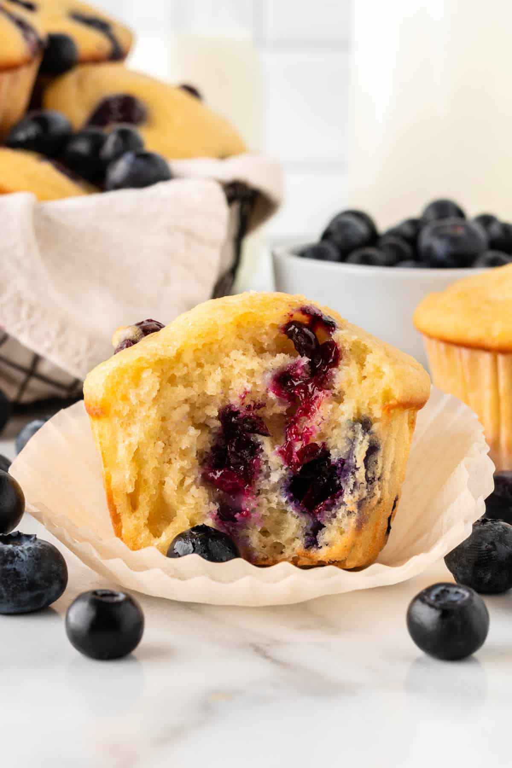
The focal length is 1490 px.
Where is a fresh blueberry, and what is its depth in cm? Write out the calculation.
Location: (447, 621)
Edges: (408, 610), (487, 631)
Size in the image = √((487 - 408)² + (631 - 610)²) = 82 px
True size ≈ 1.6 cm
Distance = focal length × true size / size in the image = 1490 × 1.6 / 82 = 29.1 cm
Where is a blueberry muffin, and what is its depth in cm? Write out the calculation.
Location: (256, 431)
Edges: (87, 409), (409, 446)
Size in the image = √((409 - 87)² + (446 - 409)²) = 324 px
True size ≈ 7.0 cm
Distance = focal length × true size / size in the image = 1490 × 7.0 / 324 = 32.2 cm
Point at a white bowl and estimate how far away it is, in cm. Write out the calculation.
Location: (365, 293)
Edges: (274, 269), (483, 270)
Size in the image = √((483 - 274)² + (270 - 269)²) = 209 px
True size ≈ 6.5 cm
Distance = focal length × true size / size in the image = 1490 × 6.5 / 209 = 46.3 cm
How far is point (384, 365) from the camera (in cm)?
31.9
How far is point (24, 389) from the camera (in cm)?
43.9
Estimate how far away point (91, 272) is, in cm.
44.0
